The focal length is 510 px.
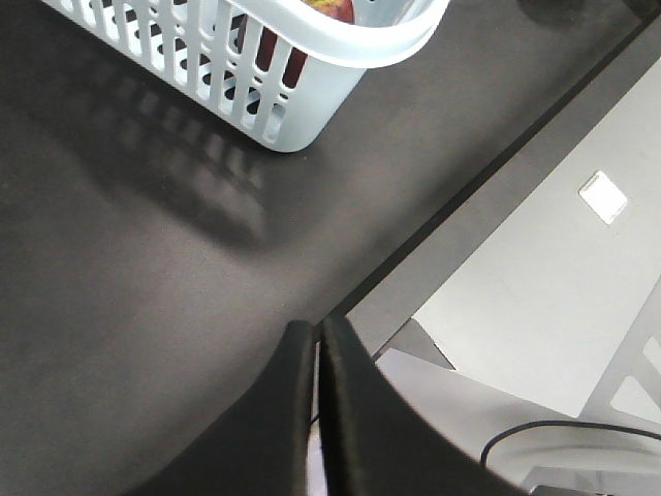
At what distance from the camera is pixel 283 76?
0.898ft

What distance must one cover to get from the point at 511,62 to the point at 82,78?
347 millimetres

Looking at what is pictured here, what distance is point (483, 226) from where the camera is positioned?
12.24 inches

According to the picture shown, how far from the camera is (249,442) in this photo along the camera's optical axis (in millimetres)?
69

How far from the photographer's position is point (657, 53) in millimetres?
419

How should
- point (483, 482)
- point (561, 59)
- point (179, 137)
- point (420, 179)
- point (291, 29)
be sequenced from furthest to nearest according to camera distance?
point (561, 59) → point (420, 179) → point (179, 137) → point (291, 29) → point (483, 482)

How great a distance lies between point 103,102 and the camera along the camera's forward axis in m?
0.337

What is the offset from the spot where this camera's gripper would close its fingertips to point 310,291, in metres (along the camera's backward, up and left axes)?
(-0.202, -0.013, 0.005)

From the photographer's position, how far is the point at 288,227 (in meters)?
0.337

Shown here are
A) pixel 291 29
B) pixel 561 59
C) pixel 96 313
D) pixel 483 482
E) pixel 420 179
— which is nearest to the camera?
pixel 483 482

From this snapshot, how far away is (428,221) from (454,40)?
18.6cm

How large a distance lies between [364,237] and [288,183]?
6.3cm

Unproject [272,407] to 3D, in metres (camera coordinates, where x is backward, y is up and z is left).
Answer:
(-0.079, -0.028, 0.007)

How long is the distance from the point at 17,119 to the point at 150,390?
0.608 ft

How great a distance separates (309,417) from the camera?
0.291ft

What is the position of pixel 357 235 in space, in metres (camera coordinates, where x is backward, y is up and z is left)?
(-0.347, -0.007, -0.027)

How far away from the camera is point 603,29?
50.2 centimetres

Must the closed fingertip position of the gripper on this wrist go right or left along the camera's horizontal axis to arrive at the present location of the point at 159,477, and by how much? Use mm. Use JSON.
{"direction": "left", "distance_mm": 19}

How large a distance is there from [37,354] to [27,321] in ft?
0.064

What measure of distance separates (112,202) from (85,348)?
0.293 feet

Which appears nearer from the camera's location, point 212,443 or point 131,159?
point 212,443

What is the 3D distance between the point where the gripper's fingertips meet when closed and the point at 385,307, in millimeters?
162

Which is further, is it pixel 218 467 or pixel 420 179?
pixel 420 179

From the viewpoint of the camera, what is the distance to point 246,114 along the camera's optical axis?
0.327 metres

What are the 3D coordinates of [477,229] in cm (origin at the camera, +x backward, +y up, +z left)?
(-30.9, -0.3, -9.6)

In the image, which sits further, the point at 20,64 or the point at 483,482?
the point at 20,64

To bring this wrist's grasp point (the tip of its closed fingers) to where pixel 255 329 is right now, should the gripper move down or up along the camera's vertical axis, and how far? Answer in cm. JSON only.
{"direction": "down", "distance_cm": 3.2}
